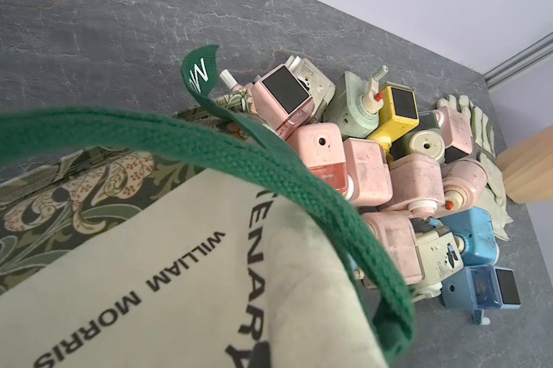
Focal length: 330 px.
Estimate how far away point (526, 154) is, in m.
0.630
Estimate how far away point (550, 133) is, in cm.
60.4
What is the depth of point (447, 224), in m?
0.502
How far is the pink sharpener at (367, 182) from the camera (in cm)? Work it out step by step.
True size ≈ 7.5 cm
Edge pixels: (366, 140), (369, 206)
Size in the image = √((369 - 366)² + (206 - 140)²) = 66 px
Depth = focal length · true size / size in the image = 330 · 7.5 / 66 = 37.5 cm
